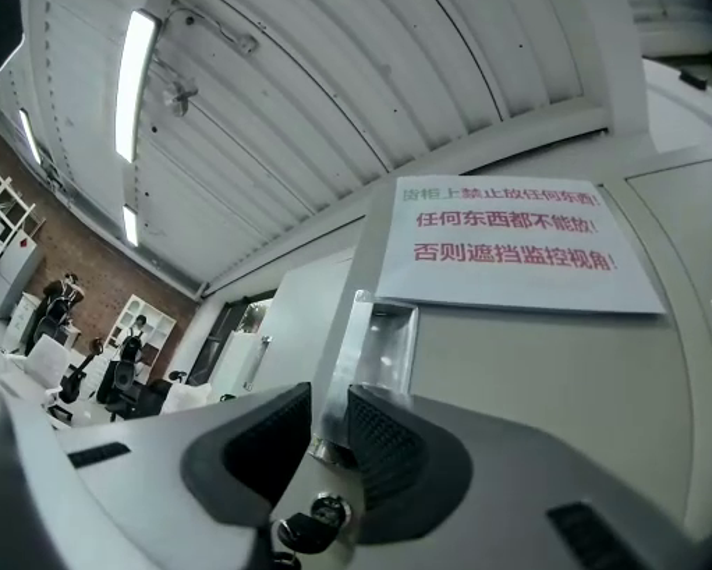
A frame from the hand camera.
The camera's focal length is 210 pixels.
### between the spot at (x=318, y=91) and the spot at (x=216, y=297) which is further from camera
The spot at (x=216, y=297).

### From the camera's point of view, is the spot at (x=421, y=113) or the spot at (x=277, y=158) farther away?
The spot at (x=277, y=158).

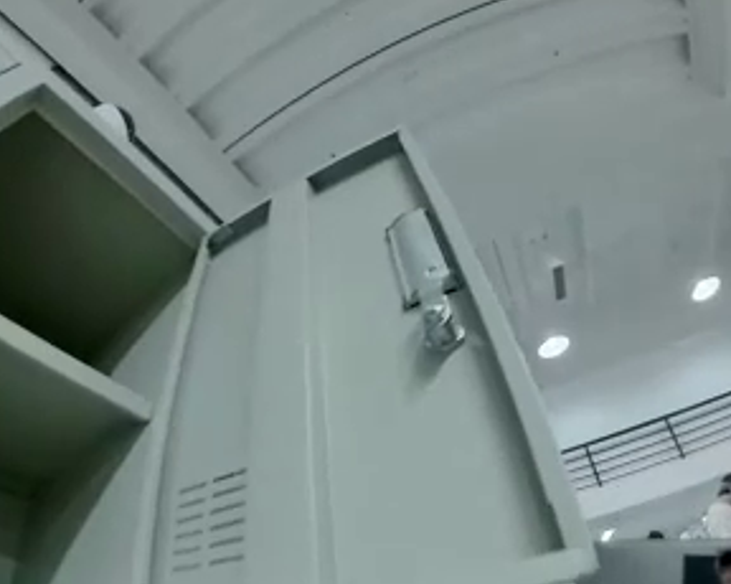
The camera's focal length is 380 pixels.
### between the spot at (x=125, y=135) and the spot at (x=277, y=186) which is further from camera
The spot at (x=277, y=186).

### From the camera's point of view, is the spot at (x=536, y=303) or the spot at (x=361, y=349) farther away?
The spot at (x=536, y=303).

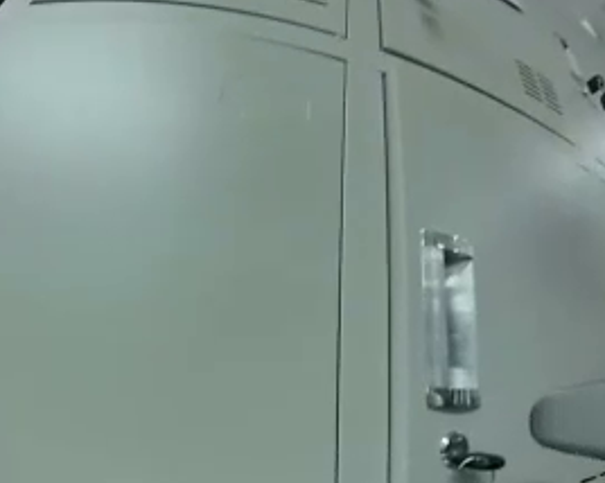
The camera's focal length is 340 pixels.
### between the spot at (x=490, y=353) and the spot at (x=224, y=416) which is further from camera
The spot at (x=490, y=353).

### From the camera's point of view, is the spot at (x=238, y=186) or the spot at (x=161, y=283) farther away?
The spot at (x=238, y=186).

